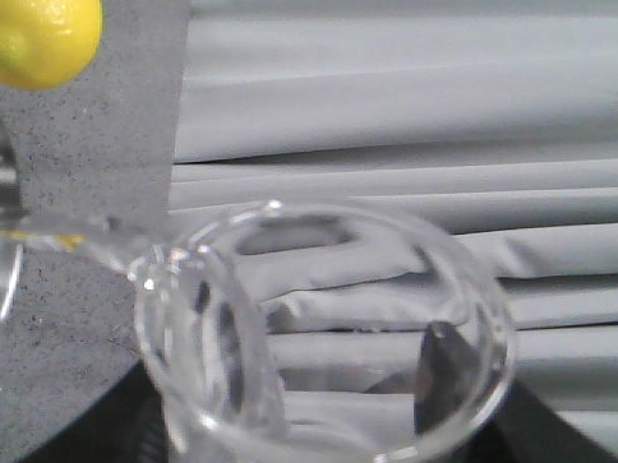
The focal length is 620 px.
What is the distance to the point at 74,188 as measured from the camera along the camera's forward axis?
0.45 meters

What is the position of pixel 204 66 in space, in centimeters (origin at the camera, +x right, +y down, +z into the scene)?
(-12.0, -18.9, 71.3)

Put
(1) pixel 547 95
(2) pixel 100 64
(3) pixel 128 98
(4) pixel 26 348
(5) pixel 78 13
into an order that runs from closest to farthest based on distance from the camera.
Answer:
1. (5) pixel 78 13
2. (4) pixel 26 348
3. (2) pixel 100 64
4. (3) pixel 128 98
5. (1) pixel 547 95

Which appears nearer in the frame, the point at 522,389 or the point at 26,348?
the point at 522,389

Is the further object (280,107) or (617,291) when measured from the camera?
(280,107)

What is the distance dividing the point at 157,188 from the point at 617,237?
0.43 metres

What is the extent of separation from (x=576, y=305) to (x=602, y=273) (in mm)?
52

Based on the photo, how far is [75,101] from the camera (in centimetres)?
45.2

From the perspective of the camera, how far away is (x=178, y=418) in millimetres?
98

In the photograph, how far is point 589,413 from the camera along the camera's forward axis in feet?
1.76

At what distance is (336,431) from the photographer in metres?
0.10

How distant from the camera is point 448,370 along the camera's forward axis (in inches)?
3.91

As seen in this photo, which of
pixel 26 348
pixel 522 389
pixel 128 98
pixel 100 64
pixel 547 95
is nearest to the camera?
pixel 522 389

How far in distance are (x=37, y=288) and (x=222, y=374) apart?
359 millimetres

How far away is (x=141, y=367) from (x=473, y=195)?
531mm

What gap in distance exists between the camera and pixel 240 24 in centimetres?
73.7

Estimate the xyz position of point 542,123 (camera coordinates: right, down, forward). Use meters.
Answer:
(0.242, -0.113, 0.643)

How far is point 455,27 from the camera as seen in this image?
0.72 metres

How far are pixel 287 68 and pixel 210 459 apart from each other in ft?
2.12

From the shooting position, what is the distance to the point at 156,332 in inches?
3.97

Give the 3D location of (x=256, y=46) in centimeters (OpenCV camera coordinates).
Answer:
(-6.2, -21.6, 72.1)

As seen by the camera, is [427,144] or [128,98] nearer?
[128,98]

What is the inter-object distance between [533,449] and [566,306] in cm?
52.4
